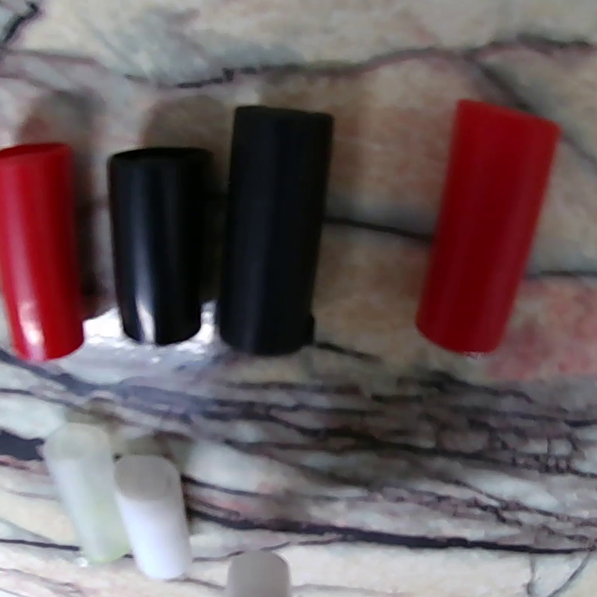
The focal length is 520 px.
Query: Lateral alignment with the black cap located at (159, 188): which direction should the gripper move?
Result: left
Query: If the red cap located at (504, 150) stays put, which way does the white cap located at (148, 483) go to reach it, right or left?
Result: right
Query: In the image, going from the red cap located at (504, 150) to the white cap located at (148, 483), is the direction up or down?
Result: down
